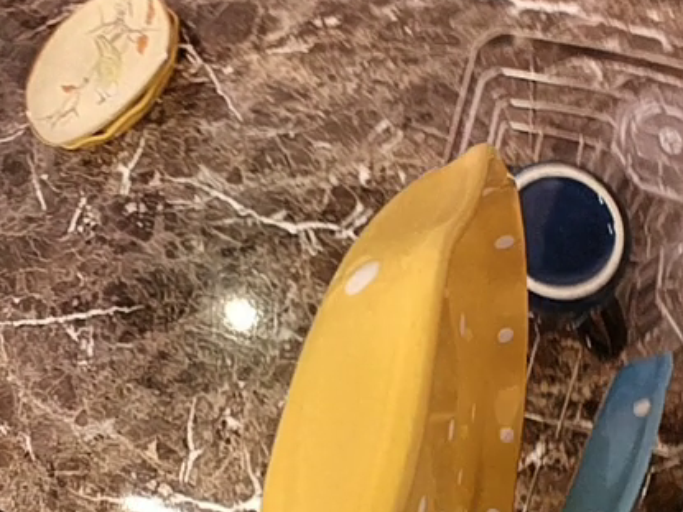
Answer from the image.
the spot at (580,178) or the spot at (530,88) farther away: The spot at (530,88).
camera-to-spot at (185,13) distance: 555 mm.
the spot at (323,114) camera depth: 467 mm.
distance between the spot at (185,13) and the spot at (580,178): 458 mm.
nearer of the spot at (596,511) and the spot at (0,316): The spot at (596,511).
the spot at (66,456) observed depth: 450 mm.
